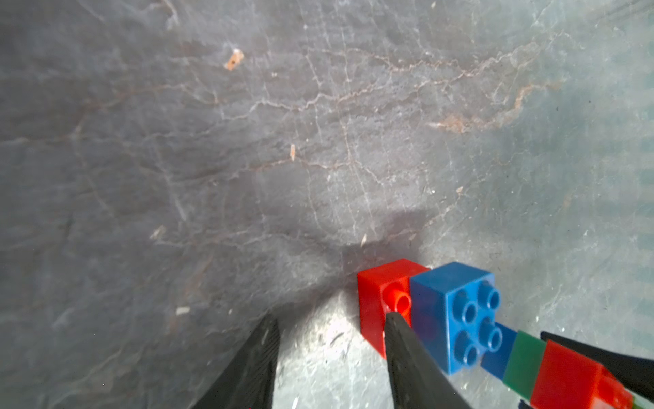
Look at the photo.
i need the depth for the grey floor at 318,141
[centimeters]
The camera is 10.5 centimeters from the grey floor at 318,141.
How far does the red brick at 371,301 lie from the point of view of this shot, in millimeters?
The depth is 106 millimeters.
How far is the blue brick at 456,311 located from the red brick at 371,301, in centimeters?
About 3.5 centimeters.
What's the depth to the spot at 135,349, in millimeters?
78 millimeters or so.
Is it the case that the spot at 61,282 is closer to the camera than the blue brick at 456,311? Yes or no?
yes
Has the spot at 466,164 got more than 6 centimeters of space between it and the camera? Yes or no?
yes
